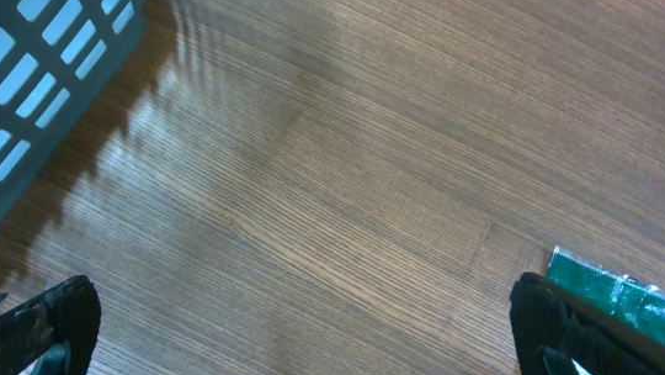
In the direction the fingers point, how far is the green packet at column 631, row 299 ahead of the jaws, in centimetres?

14.5 cm.

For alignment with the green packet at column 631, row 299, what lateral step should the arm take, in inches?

Right by 9.4 in.

